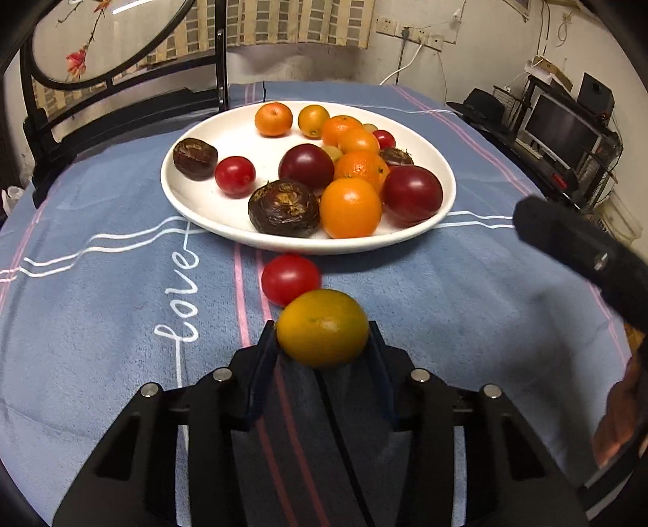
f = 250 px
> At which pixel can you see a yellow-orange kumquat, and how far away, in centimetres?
column 323, row 327, 9.6 cm
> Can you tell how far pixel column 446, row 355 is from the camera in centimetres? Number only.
12.3
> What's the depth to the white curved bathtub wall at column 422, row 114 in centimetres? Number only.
not in the image
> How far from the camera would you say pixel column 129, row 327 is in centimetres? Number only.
11.2
